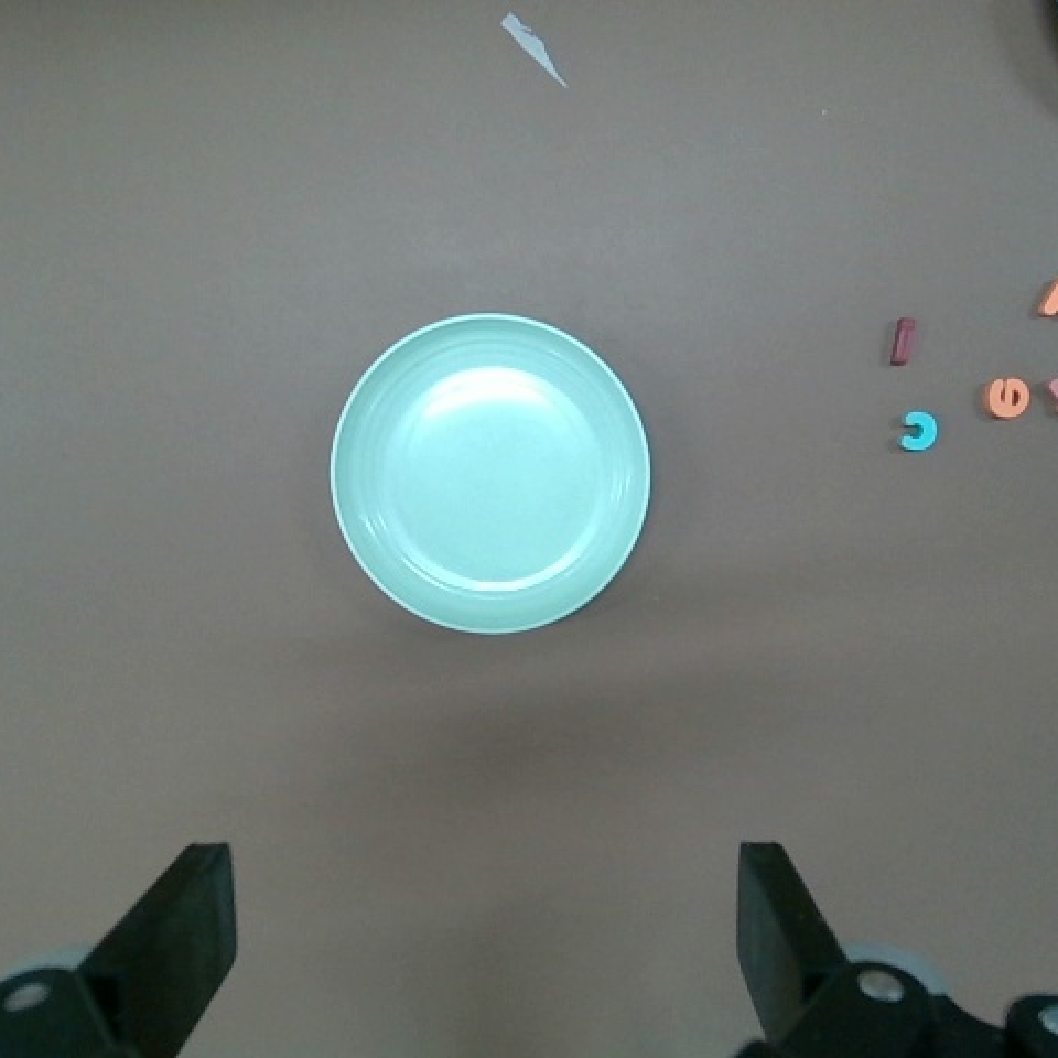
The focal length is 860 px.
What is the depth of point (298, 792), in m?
0.584
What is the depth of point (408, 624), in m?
0.567
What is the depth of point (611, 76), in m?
0.517
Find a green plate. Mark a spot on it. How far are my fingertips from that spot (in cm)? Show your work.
Where the fingertips would meet: pixel (488, 861), depth ≈ 16.4 cm
Green plate: pixel (488, 461), depth ≈ 54.7 cm
Ahead = object depth - fingertip depth = 54.7 - 16.4 = 38.3 cm
Right of the fingertips ≈ -2.4 cm
Down from the fingertips ≈ -11.1 cm
Total distance = sqrt(ahead^2 + right^2 + down^2) = sqrt(38.3^2 + (-2.4)^2 + (-11.1)^2) = 39.9 cm
